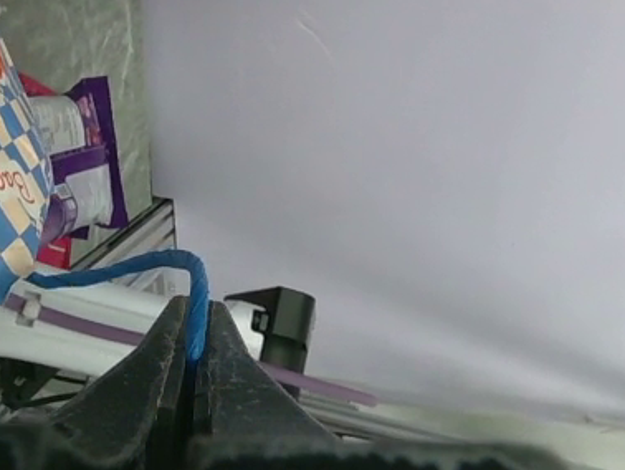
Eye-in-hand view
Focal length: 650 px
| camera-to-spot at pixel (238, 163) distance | 883 mm |
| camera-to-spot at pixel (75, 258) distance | 705 mm |
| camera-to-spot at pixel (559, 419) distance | 963 mm |
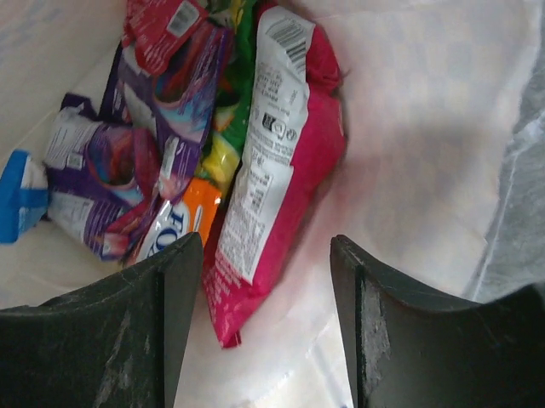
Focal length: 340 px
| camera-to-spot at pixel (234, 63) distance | 219 mm |
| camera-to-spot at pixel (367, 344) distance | 94 mm |
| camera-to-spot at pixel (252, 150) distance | 210 mm |
